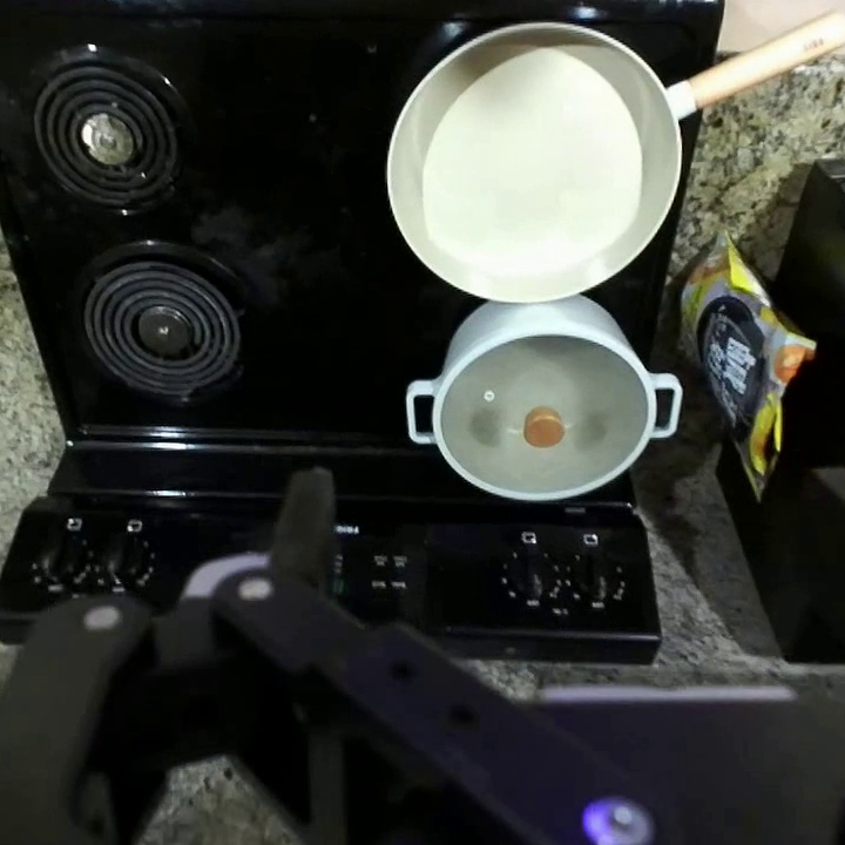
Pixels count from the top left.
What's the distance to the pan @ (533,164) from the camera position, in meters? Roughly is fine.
Close to 0.89 meters.
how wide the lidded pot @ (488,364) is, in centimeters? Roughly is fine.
The lidded pot @ (488,364): about 26 centimeters.
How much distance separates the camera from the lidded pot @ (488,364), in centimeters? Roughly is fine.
I'd estimate 96 centimeters.
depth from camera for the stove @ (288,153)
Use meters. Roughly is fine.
The stove @ (288,153) sits about 0.90 meters away.
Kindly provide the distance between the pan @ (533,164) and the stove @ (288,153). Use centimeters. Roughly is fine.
Roughly 26 centimeters.
